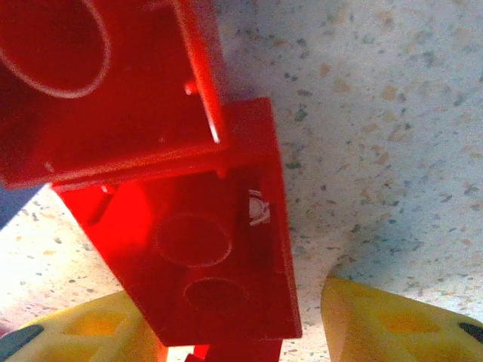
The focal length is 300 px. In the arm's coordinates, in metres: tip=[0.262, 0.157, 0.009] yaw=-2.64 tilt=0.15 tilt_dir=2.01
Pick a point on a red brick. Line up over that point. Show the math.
Red brick: pixel (203, 249)
Going straight down, the gripper lands at: (246, 291)
Gap right in the image: about -0.007 m
Gap up in the image: about 0.044 m
Image right, in the arm's axes = (cos(yaw), sin(yaw)) = (cos(-2.64), sin(-2.64)) = (-0.877, -0.481)
Image up, in the arm's axes = (-sin(yaw), cos(yaw)) = (0.481, -0.877)
Move = gap right * image right + gap up * image up = -0.007 * (-0.877, -0.481) + 0.044 * (0.481, -0.877) = (0.027, -0.035) m
Target = tip + move = (0.262, 0.157) + (0.027, -0.035) = (0.289, 0.122) m
Distance to move = sqrt(0.027^2 + (-0.035)^2) = 0.044 m
Already lined up (within 0.02 m)? 0.044 >= 0.02, so no
